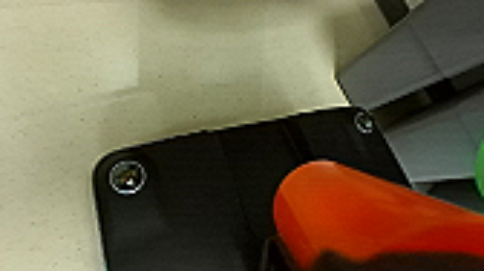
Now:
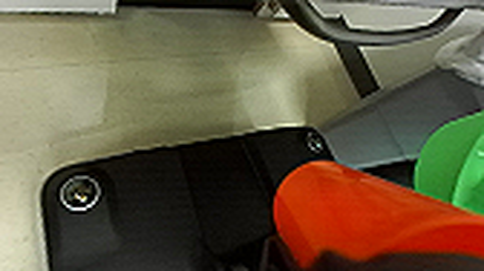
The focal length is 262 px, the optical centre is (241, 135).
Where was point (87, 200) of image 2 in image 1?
[134, 183]
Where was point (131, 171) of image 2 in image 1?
[173, 156]
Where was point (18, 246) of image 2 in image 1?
[77, 226]
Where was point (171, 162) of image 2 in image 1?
[212, 147]
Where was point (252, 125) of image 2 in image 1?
[290, 105]
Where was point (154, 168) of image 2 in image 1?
[195, 153]
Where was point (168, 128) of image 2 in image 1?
[207, 113]
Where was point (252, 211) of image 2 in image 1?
hidden
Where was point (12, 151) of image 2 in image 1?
[66, 139]
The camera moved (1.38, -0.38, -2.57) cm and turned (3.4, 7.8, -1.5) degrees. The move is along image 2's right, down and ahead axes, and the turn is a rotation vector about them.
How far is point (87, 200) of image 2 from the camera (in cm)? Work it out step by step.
Match in image 1: (134, 183)
Lens distortion: small
With the camera's turn undone = (134, 183) rotated by (-3.4, -7.8, 1.5) degrees = (86, 200)
Shift in x = 86 - 87 = -1 px, too small to triangulate
Depth ~ 42.4 cm
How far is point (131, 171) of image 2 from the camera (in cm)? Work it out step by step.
Match in image 1: (173, 156)
Lens distortion: small
With the camera's turn undone = (173, 156) rotated by (-3.4, -7.8, 1.5) degrees = (132, 171)
Shift in x = 132 - 131 = 1 px, too small to triangulate
Depth ~ 47.4 cm
